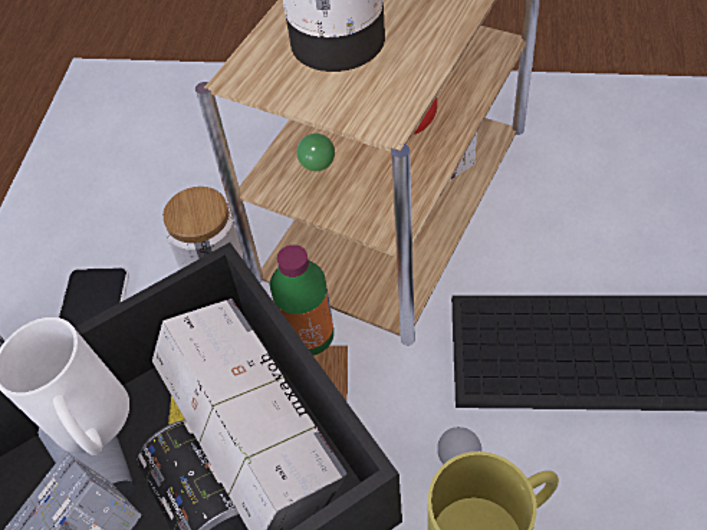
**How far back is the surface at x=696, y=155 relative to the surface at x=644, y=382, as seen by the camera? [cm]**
Depth-wise, the surface at x=696, y=155 exceeds the surface at x=644, y=382 by 18.7 centimetres.

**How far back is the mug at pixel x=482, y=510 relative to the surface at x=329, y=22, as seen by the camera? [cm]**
Depth-wise, the mug at pixel x=482, y=510 exceeds the surface at x=329, y=22 by 11.9 centimetres.

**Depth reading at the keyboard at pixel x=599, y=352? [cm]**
From the viewpoint of this photo, the keyboard at pixel x=599, y=352 is 89.7 centimetres away.

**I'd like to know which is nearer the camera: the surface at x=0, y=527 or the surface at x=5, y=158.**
Comparing how far the surface at x=0, y=527 and the surface at x=5, y=158 are from the camera, the nearer is the surface at x=0, y=527.

